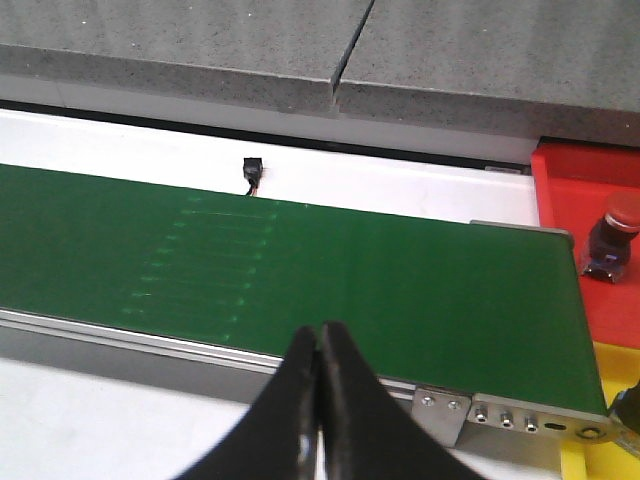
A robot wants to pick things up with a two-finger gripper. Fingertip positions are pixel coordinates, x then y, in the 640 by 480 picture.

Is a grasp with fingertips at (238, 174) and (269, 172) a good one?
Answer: Yes

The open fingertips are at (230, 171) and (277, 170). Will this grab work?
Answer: Yes

